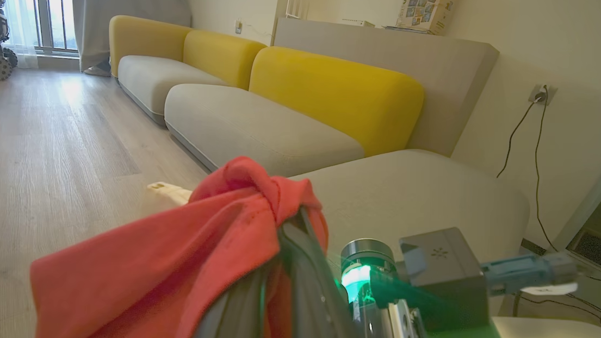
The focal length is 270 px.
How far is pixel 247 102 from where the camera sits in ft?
4.515

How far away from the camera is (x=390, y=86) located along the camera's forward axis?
1.203 m

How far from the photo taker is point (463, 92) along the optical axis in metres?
1.232

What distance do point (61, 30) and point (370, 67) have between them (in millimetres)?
3291

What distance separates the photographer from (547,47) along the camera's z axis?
1196 millimetres

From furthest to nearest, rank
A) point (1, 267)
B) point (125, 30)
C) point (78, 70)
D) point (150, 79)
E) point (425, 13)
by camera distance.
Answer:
1. point (78, 70)
2. point (125, 30)
3. point (150, 79)
4. point (425, 13)
5. point (1, 267)

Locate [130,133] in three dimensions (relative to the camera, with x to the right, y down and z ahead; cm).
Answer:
(-103.6, -21.6, 154.0)

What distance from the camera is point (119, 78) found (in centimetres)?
220.0

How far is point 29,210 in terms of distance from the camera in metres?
0.829

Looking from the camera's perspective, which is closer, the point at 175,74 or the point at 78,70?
the point at 175,74

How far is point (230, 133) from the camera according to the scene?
1.088m

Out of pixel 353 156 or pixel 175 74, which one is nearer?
pixel 353 156

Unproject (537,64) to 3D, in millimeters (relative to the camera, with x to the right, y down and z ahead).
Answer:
(1087, -481, 1230)

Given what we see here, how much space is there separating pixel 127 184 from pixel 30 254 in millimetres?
441

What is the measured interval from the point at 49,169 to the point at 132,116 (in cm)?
83.4

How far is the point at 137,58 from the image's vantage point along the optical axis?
6.719 feet

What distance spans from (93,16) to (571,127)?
3652 mm

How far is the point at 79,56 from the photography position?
7.849 ft

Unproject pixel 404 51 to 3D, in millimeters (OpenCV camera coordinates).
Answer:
(531, -600, 1372)

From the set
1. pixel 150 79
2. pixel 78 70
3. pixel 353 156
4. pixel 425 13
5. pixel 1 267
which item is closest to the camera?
pixel 1 267

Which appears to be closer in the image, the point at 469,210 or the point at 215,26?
the point at 469,210

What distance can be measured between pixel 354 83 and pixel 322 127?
278mm

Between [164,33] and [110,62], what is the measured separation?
725 mm
